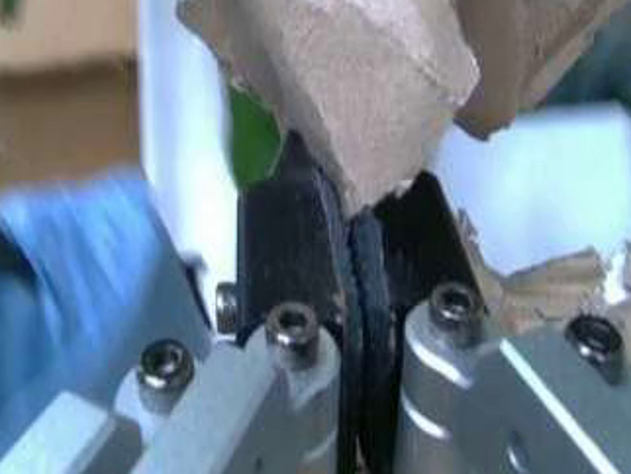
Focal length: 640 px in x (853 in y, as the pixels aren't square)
please estimate depth for the point at (77, 114)
approximately 963mm
The point at (118, 85) or the point at (73, 273): which one is nearer the camera?
the point at (73, 273)
Compared to the point at (606, 208), how much farther from the lens is the point at (194, 192)?
approximately 462mm
